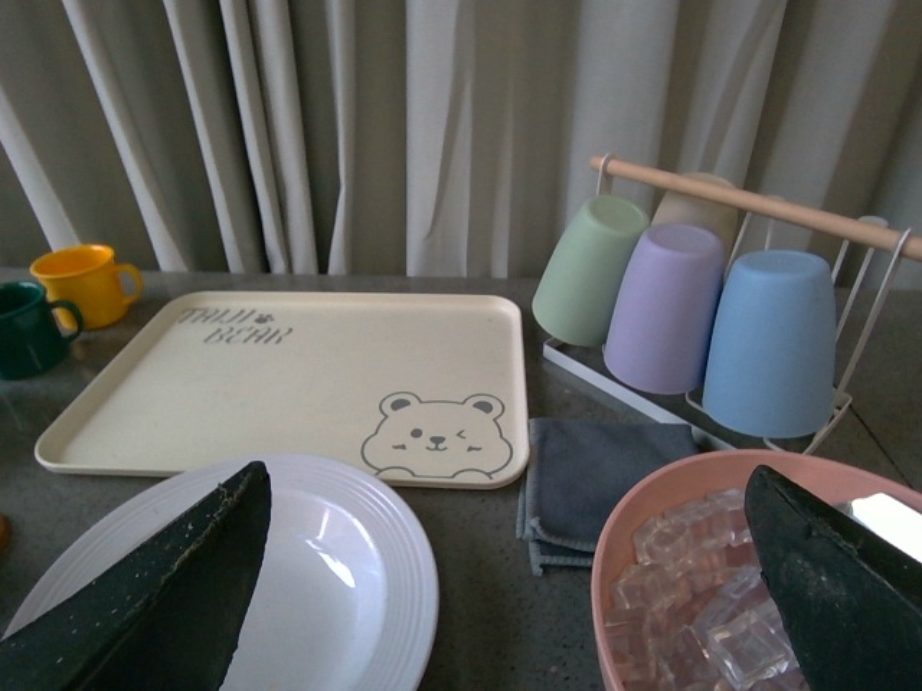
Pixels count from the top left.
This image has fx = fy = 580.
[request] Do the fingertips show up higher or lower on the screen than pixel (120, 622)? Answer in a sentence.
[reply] The fingertips are higher in the picture.
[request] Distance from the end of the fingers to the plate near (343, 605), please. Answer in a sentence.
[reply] It's 267 mm.
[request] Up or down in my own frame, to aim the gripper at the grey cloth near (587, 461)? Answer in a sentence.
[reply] It's down.
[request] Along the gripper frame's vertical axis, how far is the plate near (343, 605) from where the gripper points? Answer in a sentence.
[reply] The gripper should go 218 mm down.
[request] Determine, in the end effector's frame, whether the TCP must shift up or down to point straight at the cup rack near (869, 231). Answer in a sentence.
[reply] Shift down.
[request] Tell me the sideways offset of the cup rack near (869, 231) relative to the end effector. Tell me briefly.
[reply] From here, 255 mm right.
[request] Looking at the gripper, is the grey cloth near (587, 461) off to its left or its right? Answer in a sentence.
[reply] The answer is right.
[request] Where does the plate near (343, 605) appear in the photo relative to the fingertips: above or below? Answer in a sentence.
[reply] The plate near (343, 605) appears below the fingertips in the photo.
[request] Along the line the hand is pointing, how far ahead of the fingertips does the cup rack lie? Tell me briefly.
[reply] 283 mm along the approach axis.
